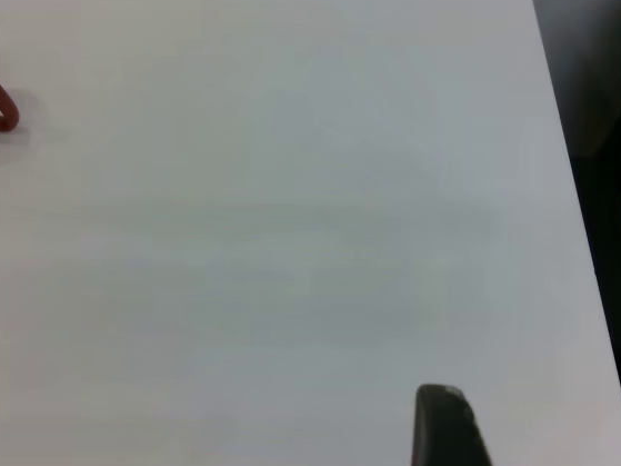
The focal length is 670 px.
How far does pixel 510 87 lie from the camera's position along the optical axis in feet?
2.036

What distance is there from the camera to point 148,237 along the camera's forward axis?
1.750ft

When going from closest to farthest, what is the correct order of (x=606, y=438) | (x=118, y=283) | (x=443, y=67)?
(x=606, y=438) → (x=118, y=283) → (x=443, y=67)

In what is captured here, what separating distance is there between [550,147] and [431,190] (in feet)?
0.371

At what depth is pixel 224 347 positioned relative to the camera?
1.604 ft

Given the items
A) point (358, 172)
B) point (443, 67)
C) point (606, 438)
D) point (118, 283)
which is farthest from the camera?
point (443, 67)

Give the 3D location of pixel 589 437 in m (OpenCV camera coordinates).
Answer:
(0.188, 0.138, 0.464)

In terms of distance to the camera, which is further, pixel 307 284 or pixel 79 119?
pixel 79 119

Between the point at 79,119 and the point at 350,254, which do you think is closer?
the point at 350,254

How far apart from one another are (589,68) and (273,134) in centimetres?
72.2

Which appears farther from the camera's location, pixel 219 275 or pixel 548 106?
pixel 548 106

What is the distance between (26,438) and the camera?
0.453 m

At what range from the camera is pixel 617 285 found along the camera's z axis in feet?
2.802

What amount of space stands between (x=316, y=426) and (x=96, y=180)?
0.271 meters

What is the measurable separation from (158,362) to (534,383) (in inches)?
10.52

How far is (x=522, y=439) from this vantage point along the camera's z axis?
46.2 cm

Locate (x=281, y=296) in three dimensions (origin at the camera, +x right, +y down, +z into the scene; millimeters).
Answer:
(-22, 48, 511)

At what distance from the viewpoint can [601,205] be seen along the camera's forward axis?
926 mm

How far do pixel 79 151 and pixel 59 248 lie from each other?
0.094 m

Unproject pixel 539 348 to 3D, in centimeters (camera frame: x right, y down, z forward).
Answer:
(16.5, 8.4, 49.5)

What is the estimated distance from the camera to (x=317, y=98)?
61.0cm

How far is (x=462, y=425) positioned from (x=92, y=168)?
50.8 centimetres

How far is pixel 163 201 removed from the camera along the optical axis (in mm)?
551
